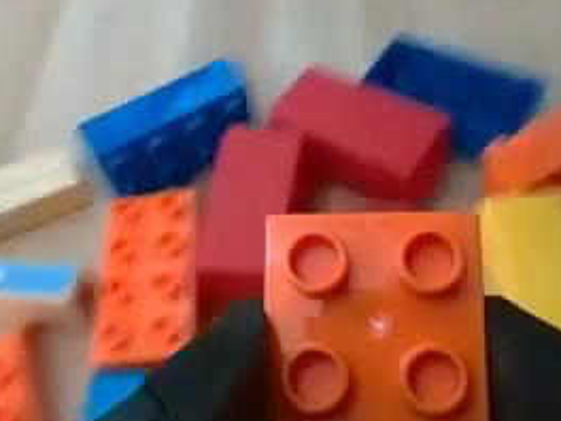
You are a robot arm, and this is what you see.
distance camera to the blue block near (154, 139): 254 mm
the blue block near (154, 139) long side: 57 mm
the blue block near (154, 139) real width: 35 mm
